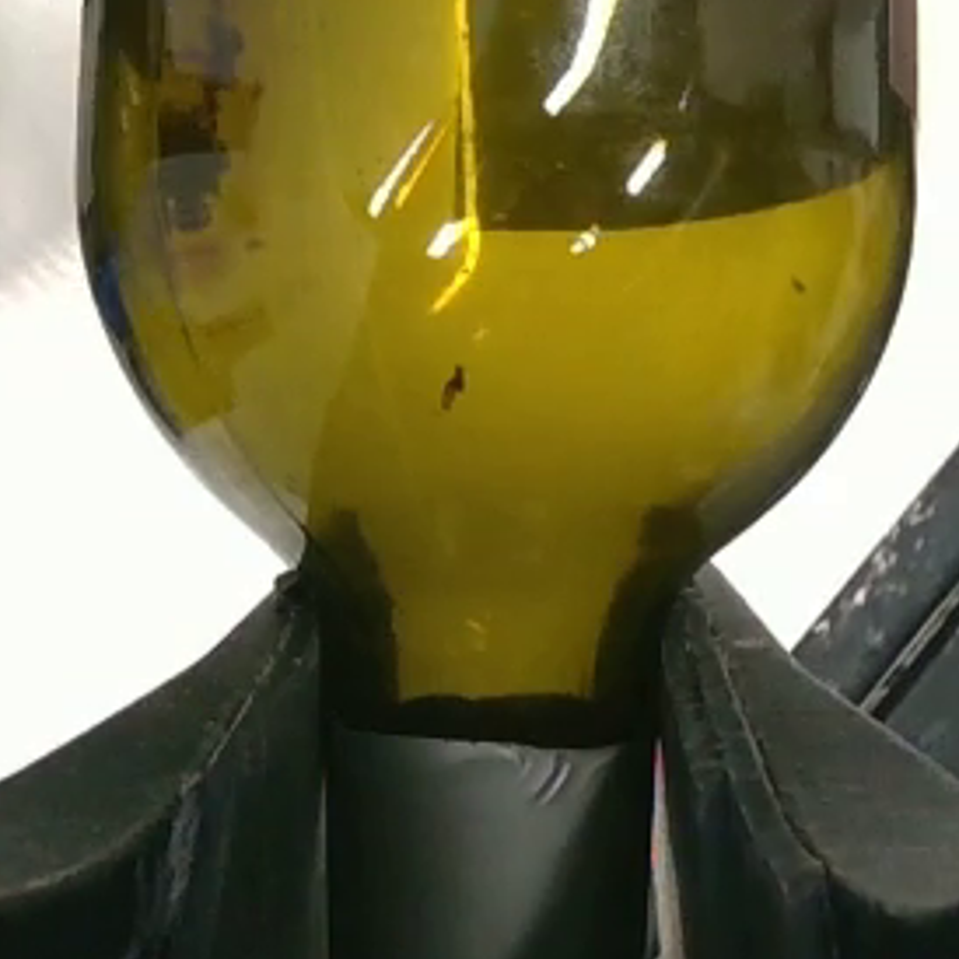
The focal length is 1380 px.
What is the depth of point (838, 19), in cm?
10.7
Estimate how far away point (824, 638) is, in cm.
38.8
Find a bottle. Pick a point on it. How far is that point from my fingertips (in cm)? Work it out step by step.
Where the fingertips would meet: pixel (517, 588), depth ≈ 14.9 cm
Bottle: pixel (491, 197), depth ≈ 9.7 cm
Ahead = object depth - fingertip depth = 9.7 - 14.9 = -5.2 cm
Right of the fingertips ≈ 0.0 cm
Down from the fingertips ≈ -3.4 cm
Straight-line distance = √(ahead² + right² + down²) = √((-5.2)² + 0.0² + (-3.4)²) = 6.2 cm
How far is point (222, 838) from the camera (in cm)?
8.2
